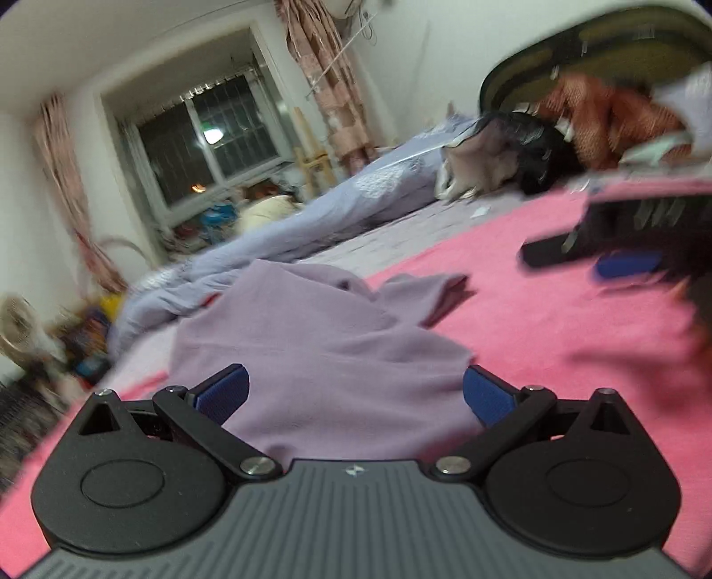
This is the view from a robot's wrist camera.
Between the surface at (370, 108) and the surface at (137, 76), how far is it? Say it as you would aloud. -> Two hundred seven centimetres
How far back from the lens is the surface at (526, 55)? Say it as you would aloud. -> One hundred eight centimetres
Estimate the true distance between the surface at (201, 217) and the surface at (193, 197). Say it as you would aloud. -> Twenty-three centimetres
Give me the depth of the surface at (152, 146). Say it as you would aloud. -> Two hundred sixty-two centimetres
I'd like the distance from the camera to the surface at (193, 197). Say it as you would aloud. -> Two hundred eighty-six centimetres
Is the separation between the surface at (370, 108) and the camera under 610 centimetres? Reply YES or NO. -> YES
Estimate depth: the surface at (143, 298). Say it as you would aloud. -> Ninety-six centimetres
